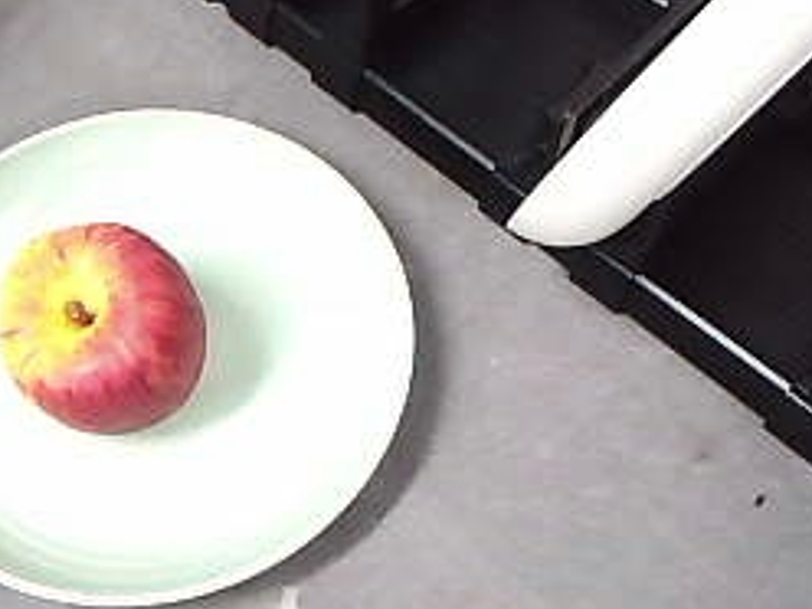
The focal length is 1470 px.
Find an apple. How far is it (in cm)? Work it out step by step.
Pixel: (99, 315)
Opposite edges: (101, 224), (101, 430)
Size in pixels = 430 − 224 = 206 px
True size ≈ 7.0 cm
Depth = focal length × true size ÷ size in pixels = 1470 × 7.0 ÷ 206 = 50.0 cm
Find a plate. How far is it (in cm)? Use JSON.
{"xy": [171, 512], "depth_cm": 51.8}
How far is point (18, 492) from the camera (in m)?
0.524
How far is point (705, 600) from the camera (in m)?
0.498
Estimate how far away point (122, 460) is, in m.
0.529
